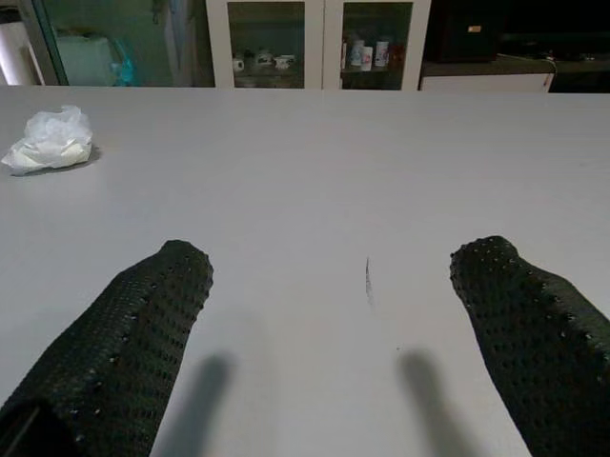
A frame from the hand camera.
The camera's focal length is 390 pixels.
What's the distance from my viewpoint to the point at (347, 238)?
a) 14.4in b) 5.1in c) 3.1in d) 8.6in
d
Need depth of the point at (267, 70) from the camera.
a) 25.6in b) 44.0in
b
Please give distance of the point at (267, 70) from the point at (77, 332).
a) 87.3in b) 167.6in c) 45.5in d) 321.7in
c
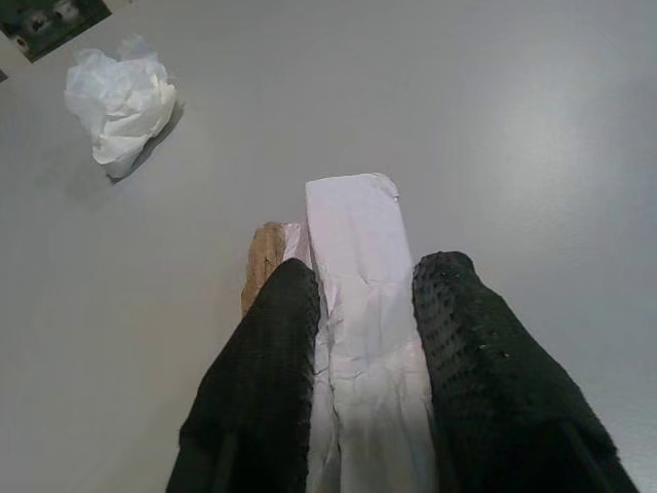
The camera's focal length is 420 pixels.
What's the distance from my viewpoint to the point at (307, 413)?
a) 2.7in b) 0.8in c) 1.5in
a
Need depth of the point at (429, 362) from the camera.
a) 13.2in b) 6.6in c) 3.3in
c
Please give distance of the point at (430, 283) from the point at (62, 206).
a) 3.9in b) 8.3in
b
